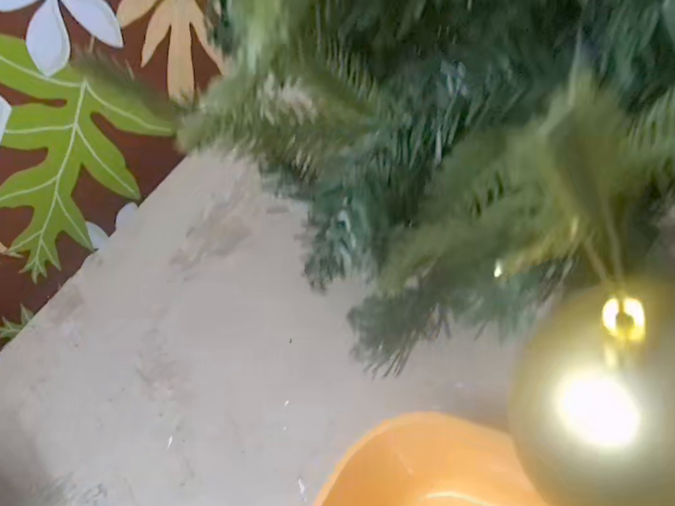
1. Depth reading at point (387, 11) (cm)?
21.9
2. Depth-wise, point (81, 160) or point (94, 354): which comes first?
point (94, 354)
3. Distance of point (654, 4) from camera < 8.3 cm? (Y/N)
N
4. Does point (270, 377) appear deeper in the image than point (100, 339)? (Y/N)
N
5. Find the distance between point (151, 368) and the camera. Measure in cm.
55.0
